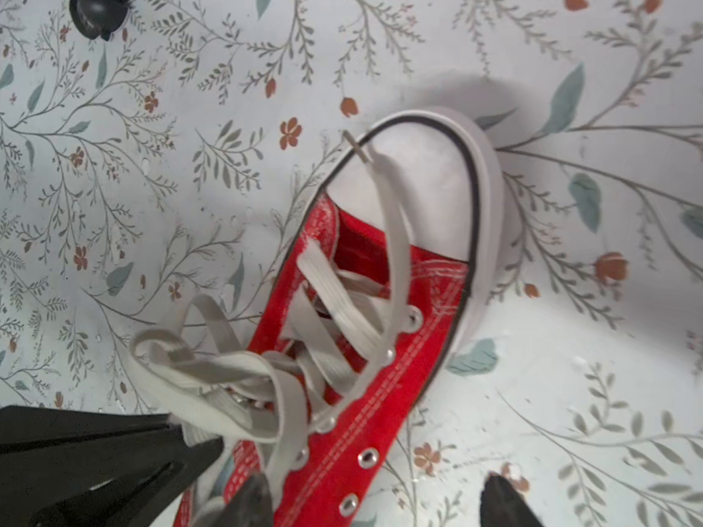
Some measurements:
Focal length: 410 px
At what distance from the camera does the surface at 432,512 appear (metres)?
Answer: It's about 0.183 metres away.
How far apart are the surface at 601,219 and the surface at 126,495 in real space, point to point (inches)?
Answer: Looks like 8.3 inches.
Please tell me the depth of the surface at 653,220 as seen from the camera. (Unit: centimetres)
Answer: The depth is 14.8 centimetres.
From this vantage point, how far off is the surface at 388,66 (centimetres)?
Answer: I'd say 20.7 centimetres.
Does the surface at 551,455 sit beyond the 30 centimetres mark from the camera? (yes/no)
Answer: No
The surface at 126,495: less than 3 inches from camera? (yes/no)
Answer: No
